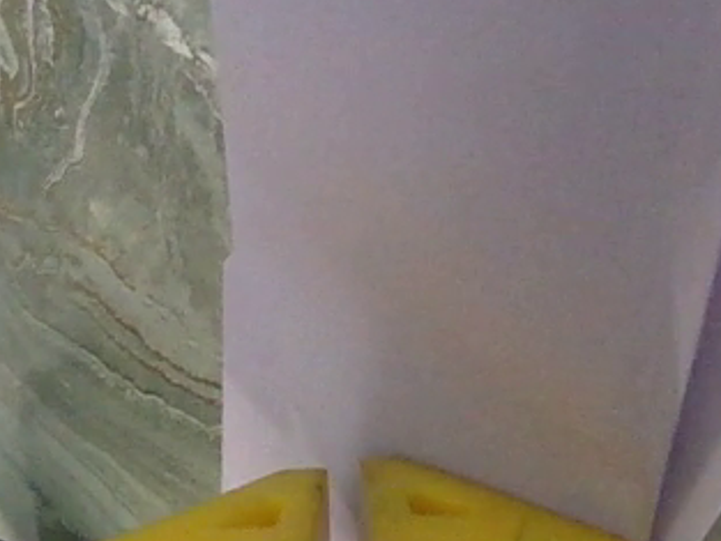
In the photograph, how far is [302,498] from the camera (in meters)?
0.084

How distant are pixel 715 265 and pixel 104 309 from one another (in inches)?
3.48

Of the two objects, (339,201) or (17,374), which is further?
(17,374)

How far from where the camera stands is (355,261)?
9.0 cm

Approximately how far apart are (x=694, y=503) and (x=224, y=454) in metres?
0.063

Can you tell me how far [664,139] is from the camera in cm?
6.5

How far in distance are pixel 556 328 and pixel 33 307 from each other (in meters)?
0.096

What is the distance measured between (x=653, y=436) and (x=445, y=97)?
32 millimetres

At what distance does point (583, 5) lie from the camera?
0.066 metres

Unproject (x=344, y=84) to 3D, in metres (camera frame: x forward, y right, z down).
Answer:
(0.085, -0.002, -0.018)

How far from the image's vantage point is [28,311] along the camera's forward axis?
146mm

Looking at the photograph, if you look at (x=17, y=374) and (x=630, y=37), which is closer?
(x=630, y=37)

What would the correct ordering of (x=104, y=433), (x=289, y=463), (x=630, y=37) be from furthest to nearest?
(x=104, y=433) → (x=289, y=463) → (x=630, y=37)

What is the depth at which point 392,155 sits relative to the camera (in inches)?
3.27

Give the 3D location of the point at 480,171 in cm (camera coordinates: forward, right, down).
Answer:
(7.7, 1.0, -0.9)

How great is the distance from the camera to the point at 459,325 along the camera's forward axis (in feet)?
0.275

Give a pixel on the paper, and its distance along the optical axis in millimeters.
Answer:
(521, 28), 70 millimeters

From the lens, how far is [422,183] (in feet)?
0.268
